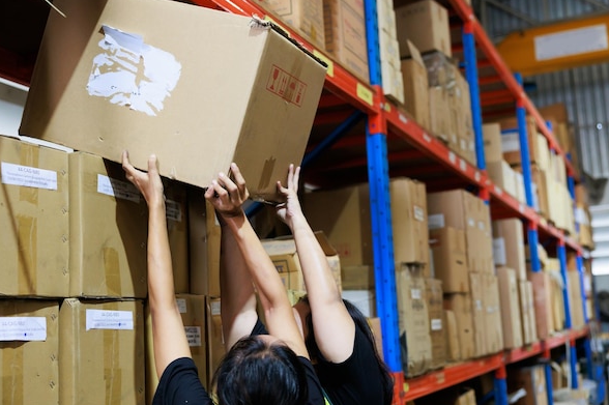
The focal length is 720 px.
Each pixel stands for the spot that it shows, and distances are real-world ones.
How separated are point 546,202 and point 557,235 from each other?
31.4 inches

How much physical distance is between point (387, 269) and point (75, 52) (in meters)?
1.92

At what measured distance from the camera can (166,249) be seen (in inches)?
76.3

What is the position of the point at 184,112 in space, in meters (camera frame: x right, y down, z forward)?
(-0.33, -0.25, 2.02)

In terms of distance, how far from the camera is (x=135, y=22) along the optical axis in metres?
2.08

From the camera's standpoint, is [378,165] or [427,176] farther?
[427,176]

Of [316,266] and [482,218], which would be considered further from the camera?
[482,218]

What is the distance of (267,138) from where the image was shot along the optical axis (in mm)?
2152

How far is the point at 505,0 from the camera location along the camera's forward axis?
41.3ft

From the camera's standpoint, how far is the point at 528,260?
22.9ft

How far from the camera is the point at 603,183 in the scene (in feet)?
40.4

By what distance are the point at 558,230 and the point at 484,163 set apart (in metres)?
3.41

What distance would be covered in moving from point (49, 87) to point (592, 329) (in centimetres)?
932

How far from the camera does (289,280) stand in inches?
116

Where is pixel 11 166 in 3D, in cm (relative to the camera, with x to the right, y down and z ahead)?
(-70, -9, 174)

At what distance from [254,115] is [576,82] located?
480 inches

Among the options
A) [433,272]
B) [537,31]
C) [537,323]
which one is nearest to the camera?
[433,272]

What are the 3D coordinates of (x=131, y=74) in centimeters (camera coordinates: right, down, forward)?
(-49, -37, 205)

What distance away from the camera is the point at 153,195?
1961 mm

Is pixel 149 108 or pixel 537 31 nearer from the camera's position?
pixel 149 108

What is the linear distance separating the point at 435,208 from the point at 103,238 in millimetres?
3089

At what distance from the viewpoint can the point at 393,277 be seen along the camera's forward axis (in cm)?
351

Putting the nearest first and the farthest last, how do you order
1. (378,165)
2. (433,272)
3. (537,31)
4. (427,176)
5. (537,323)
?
(378,165) < (433,272) < (427,176) < (537,323) < (537,31)
